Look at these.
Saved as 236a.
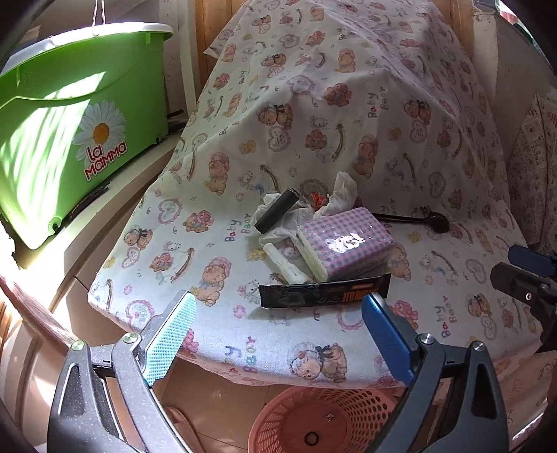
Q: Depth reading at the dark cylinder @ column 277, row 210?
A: ~20 centimeters
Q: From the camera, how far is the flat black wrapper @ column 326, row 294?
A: ~15 centimeters
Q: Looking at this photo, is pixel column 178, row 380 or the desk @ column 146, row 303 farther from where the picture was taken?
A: pixel column 178, row 380
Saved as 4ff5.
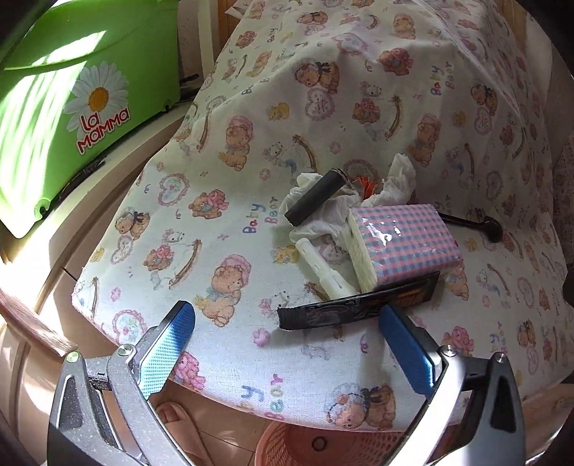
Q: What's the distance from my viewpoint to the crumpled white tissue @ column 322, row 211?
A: ~15 centimeters
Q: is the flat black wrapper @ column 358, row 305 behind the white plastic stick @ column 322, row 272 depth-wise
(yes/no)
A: no
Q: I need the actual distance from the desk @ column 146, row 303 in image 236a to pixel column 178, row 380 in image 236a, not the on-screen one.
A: ~46 centimeters
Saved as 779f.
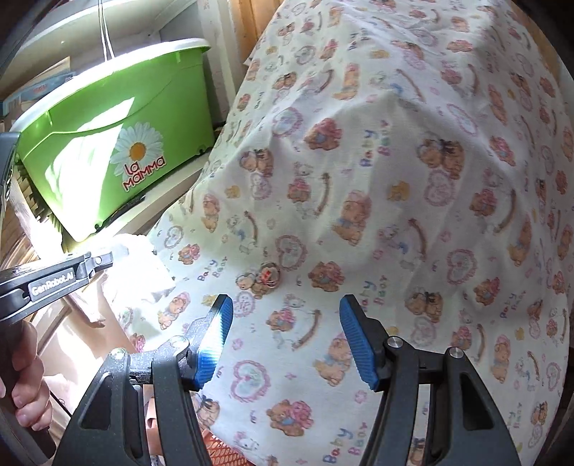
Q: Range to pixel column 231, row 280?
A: ~22 centimeters
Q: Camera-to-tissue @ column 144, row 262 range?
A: ~16 centimeters
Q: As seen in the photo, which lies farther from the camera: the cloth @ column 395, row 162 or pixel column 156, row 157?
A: pixel column 156, row 157
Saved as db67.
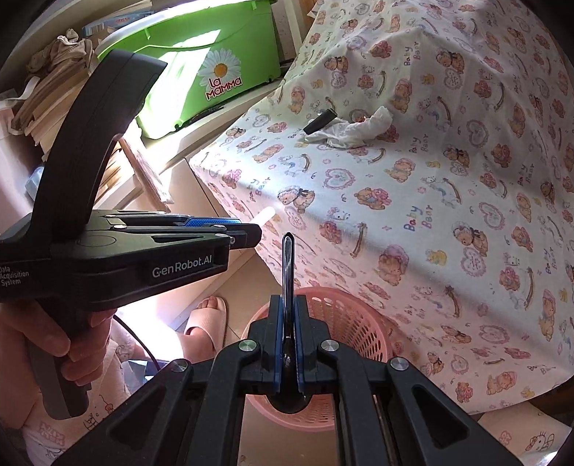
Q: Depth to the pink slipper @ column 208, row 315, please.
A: ~55 centimeters
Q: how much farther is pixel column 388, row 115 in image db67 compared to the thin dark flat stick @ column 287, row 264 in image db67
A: ~10 centimeters
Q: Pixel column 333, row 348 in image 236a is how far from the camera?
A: ~13 centimeters
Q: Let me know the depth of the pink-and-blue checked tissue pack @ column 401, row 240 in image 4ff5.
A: ~12 centimeters
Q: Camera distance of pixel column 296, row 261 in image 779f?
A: ~22 centimeters
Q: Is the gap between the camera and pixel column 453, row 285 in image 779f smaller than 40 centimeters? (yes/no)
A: yes
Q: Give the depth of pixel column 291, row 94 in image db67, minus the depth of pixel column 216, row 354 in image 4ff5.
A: 22 centimeters
